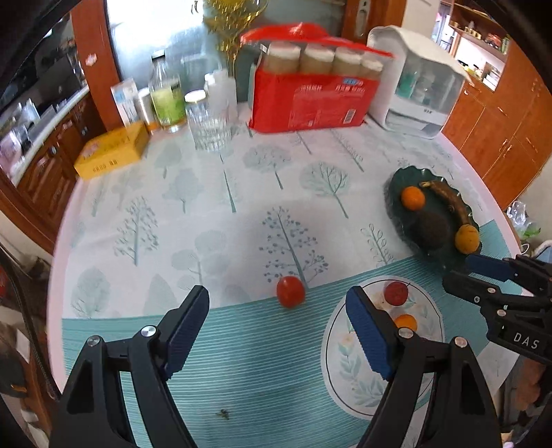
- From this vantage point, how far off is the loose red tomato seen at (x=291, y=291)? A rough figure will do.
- It's 9in away.
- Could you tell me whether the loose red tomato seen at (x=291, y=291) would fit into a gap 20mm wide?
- Nope.
